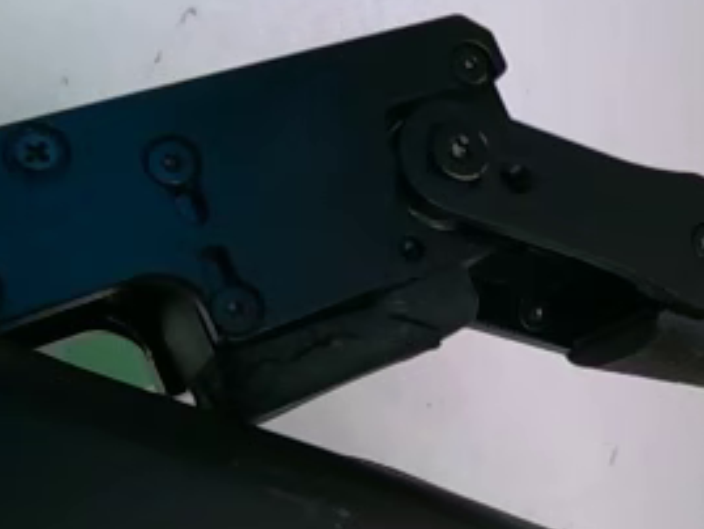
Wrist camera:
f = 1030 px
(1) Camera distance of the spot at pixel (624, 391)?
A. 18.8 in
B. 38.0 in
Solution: A
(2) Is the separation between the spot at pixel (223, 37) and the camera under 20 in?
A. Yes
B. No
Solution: A
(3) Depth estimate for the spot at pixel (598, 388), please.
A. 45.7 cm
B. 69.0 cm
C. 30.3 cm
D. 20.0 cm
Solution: A
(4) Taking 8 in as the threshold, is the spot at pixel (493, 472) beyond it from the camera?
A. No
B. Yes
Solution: B
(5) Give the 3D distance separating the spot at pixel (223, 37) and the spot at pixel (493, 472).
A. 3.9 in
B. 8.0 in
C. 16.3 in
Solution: B
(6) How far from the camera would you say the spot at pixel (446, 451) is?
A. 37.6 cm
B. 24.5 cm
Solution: A
